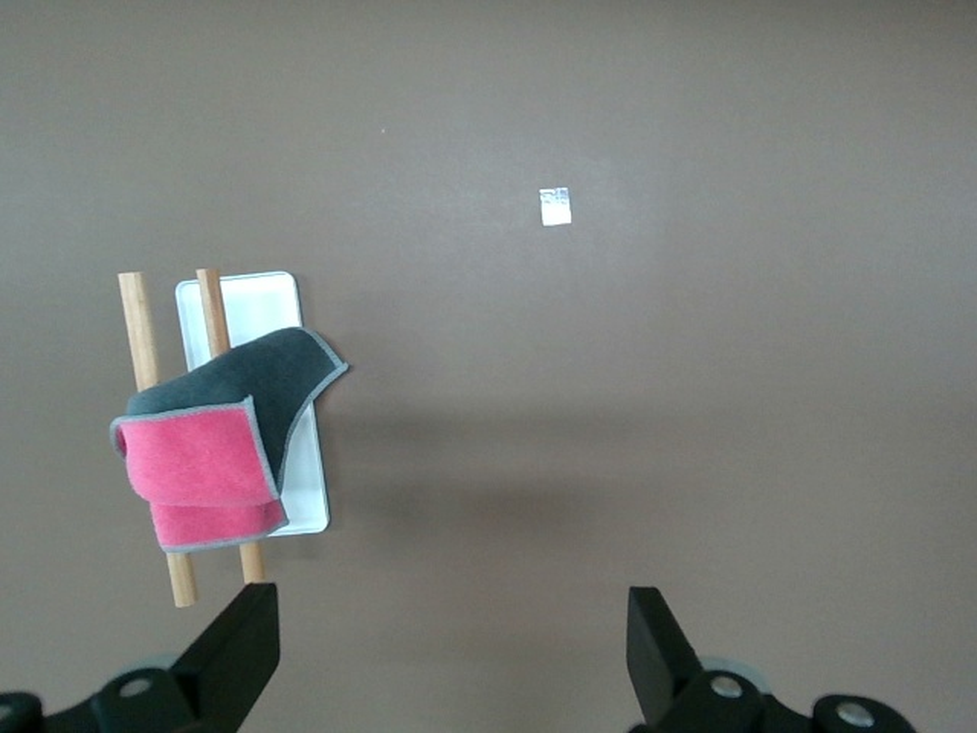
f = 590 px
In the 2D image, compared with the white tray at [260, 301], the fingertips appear lower.
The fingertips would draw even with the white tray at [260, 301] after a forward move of 14 inches.
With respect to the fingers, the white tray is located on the left.
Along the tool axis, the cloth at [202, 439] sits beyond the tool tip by 10 inches.
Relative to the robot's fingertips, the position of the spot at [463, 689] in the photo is lower.
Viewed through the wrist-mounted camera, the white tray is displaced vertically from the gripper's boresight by 4 inches up.
